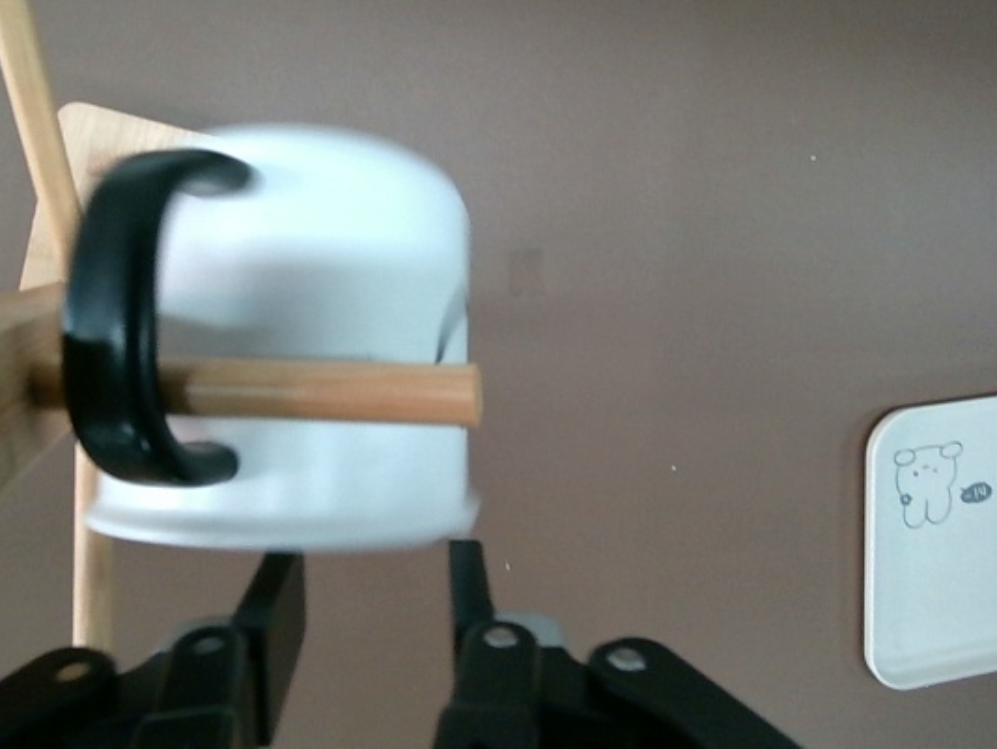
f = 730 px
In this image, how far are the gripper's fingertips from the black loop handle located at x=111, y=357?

About 8.6 cm.

